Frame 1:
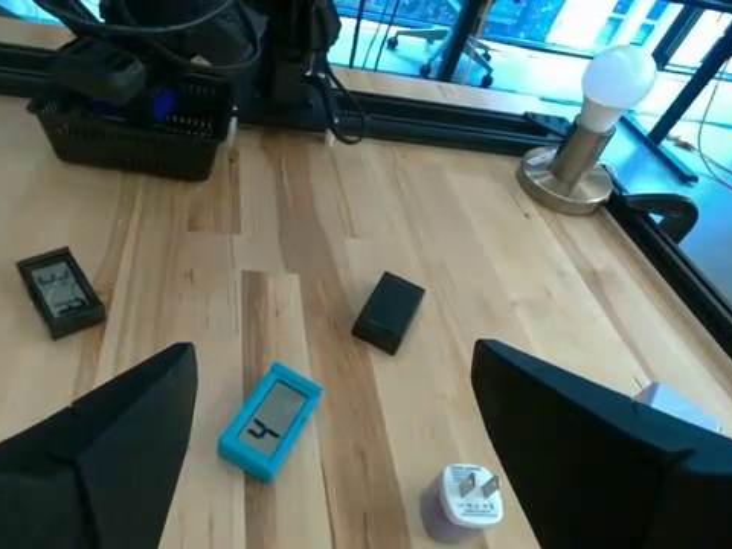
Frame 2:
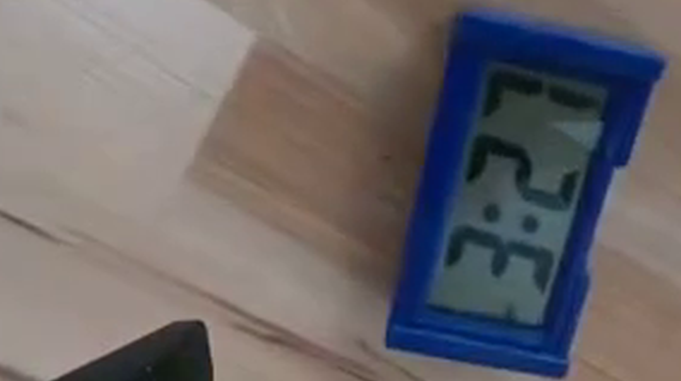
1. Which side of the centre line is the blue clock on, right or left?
right
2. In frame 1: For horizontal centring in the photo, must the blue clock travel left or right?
right
